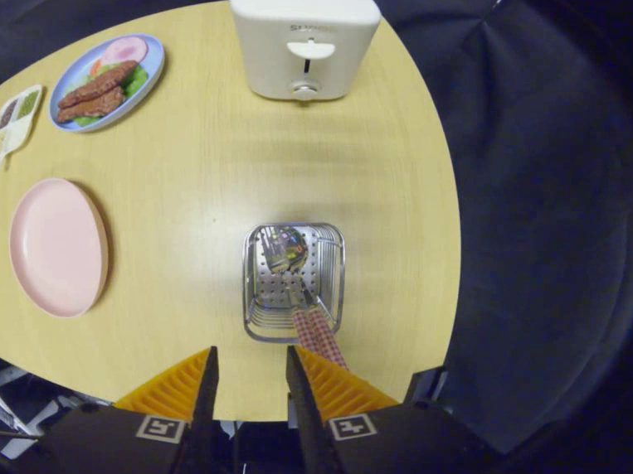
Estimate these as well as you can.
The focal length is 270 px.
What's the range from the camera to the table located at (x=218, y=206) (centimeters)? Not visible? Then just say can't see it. 28.8 cm.
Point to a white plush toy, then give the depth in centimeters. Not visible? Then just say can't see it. can't see it
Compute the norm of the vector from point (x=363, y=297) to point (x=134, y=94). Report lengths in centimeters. 41.0 cm.
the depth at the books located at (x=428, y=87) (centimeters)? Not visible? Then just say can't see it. can't see it
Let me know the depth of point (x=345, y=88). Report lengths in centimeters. 27.1 cm.
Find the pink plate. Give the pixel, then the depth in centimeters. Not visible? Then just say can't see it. (x=58, y=247), 23.8 cm
